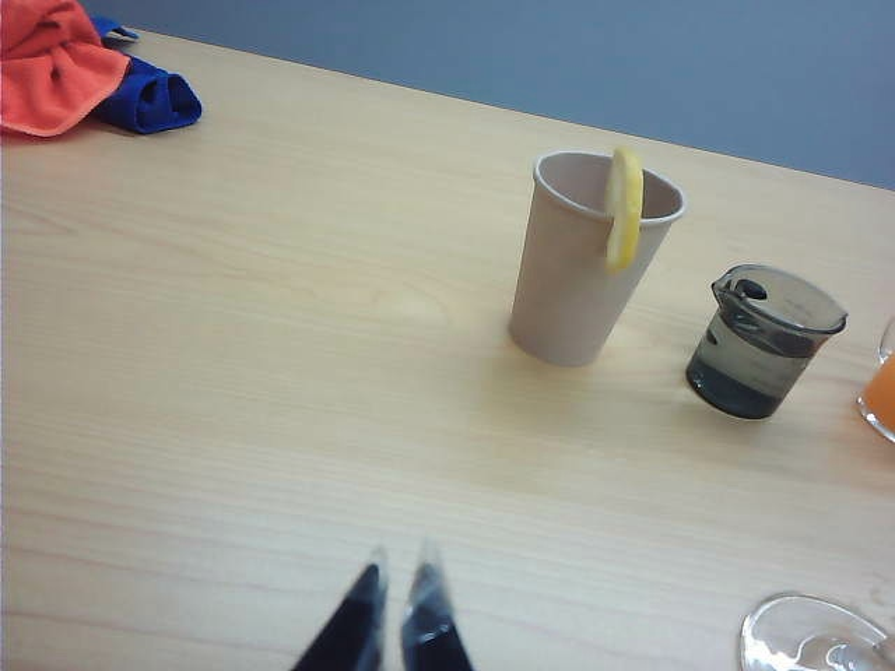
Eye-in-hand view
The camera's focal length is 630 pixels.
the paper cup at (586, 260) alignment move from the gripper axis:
right: 6.4 cm; down: 2.9 cm
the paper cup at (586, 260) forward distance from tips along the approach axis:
20.2 cm
